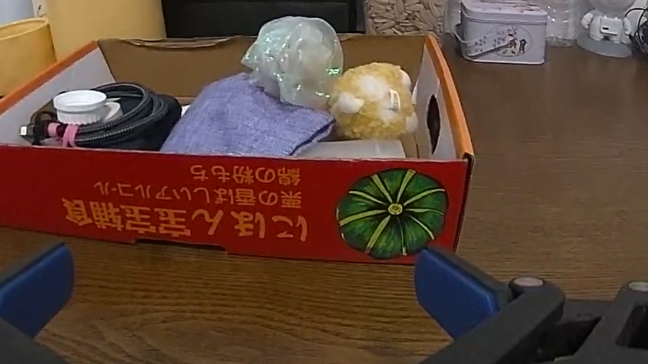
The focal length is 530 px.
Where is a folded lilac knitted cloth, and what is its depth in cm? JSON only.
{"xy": [246, 118], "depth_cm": 34.5}
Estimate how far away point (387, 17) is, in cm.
60.2
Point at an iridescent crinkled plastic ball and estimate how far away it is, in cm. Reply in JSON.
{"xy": [295, 58], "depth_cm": 34.0}
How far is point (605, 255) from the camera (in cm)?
26.1
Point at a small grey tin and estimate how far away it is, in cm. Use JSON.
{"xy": [503, 30], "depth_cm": 55.9}
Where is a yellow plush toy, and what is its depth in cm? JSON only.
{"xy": [376, 97], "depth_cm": 32.2}
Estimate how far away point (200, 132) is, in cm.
36.7
